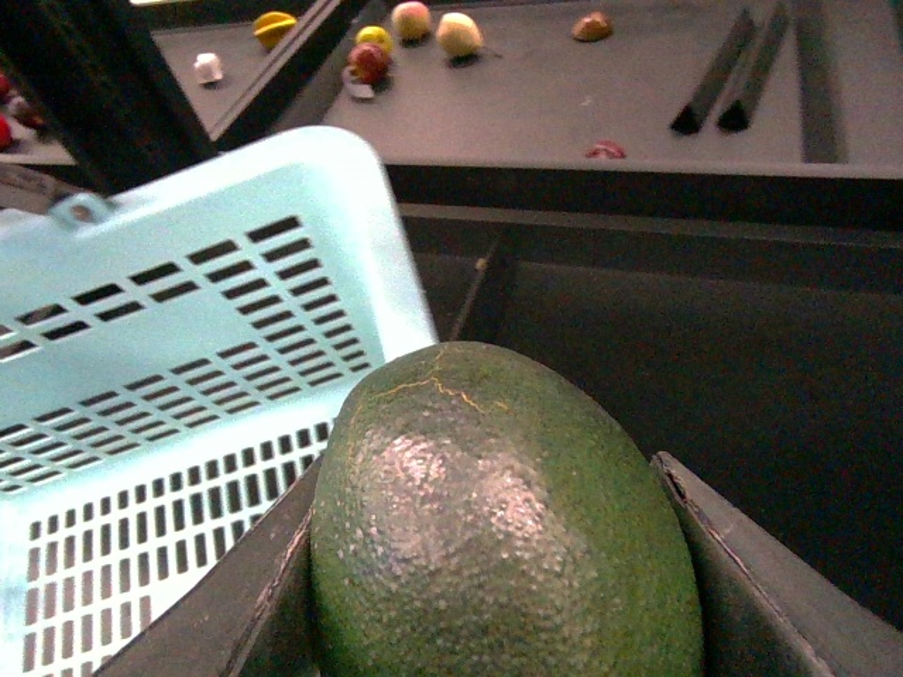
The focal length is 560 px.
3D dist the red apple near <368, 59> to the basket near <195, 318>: 96.6 centimetres
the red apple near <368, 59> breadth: 7.7 centimetres
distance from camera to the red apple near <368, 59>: 109.3 centimetres
